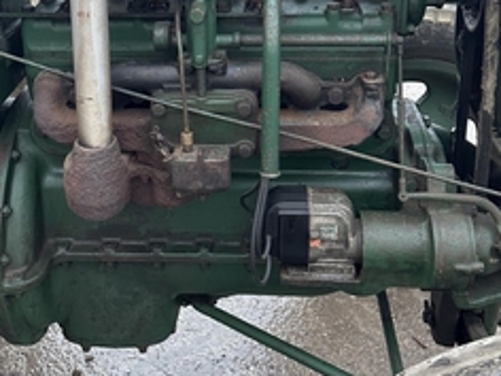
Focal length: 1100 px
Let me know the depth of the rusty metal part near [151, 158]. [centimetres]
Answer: Approx. 150 cm.
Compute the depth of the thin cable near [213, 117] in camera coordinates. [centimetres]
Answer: Approx. 147 cm.
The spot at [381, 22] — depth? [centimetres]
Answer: Approx. 150 cm.
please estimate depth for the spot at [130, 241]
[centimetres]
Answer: Approx. 160 cm.
